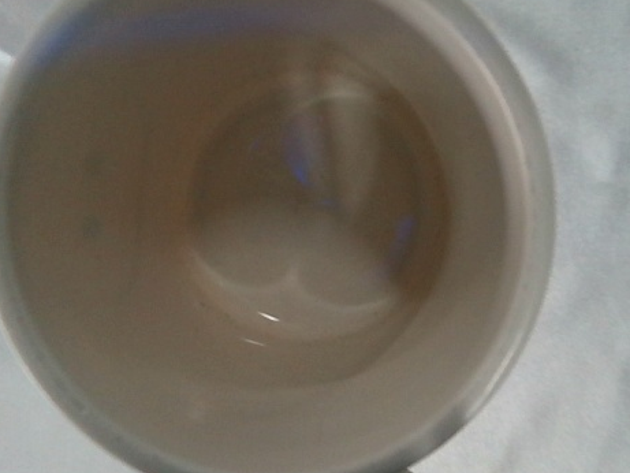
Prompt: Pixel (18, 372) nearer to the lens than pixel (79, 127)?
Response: no

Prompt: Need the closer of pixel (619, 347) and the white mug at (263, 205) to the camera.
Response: the white mug at (263, 205)

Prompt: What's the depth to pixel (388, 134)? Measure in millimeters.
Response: 159 mm

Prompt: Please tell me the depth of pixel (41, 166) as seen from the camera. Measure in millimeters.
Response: 103 mm

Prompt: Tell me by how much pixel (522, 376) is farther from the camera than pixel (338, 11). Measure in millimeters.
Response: 92 mm

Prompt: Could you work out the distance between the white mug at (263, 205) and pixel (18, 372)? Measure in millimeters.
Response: 128 mm

